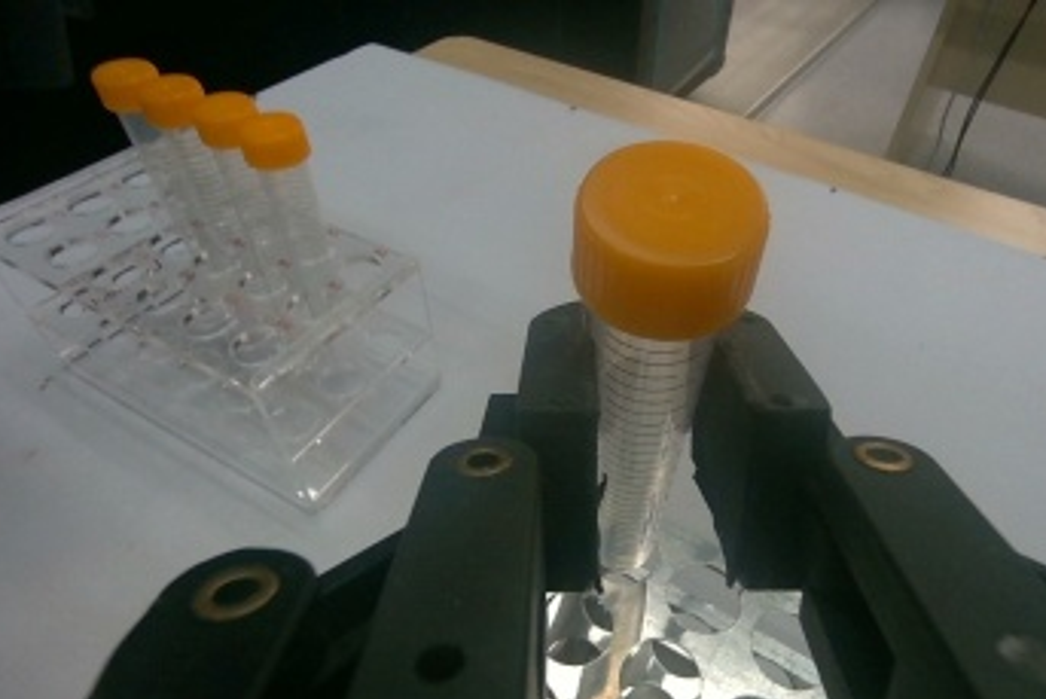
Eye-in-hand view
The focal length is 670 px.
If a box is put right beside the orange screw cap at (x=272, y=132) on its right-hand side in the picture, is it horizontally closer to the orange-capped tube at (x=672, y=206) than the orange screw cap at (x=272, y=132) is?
yes
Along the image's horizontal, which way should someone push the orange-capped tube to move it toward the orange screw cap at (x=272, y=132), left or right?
left
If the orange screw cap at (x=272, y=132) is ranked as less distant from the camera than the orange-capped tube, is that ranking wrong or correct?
wrong
